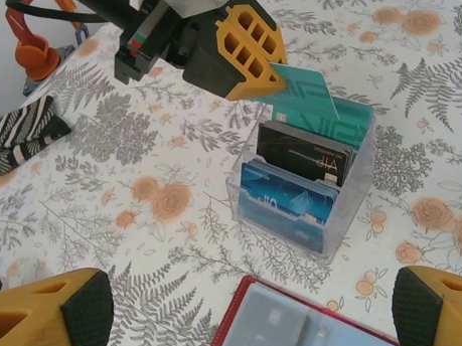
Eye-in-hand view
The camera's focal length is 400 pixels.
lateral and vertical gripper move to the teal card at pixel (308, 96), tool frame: 0.040 m right, then 0.023 m down
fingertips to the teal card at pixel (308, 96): 0.205 m
